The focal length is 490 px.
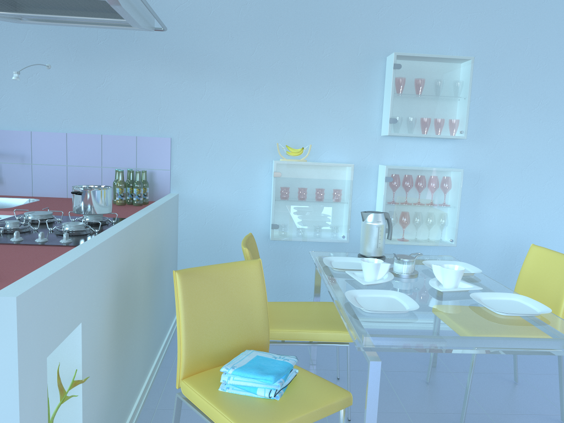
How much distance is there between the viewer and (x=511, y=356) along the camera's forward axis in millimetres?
2725

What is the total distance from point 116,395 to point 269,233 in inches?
57.0

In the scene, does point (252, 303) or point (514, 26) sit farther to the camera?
point (514, 26)

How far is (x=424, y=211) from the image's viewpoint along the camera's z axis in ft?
9.19

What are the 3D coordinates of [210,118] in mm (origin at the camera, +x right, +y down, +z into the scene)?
(-415, -539, 2819)

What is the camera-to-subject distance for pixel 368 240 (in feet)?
7.53

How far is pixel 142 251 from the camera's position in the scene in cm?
197

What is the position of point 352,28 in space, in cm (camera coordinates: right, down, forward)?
(41, -105, 280)

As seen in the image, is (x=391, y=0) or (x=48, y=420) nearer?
(x=48, y=420)

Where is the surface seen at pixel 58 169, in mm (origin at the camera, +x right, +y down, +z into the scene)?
(-1279, -241, 2798)

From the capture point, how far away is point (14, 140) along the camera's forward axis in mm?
2764

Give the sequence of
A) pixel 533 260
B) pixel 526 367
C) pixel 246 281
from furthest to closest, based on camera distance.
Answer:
pixel 526 367 → pixel 533 260 → pixel 246 281

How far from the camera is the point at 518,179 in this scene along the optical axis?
2969 mm

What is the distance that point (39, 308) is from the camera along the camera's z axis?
40.2 inches

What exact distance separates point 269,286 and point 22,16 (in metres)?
1.87

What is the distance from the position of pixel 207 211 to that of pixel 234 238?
227 mm

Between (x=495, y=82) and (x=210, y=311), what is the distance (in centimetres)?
225

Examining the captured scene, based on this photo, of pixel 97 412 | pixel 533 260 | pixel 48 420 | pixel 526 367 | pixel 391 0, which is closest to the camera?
pixel 48 420

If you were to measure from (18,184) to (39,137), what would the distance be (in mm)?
294

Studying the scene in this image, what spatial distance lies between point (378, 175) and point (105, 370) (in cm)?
193

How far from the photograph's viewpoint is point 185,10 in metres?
2.73

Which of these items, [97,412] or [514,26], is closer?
[97,412]

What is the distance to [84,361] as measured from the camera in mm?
1320
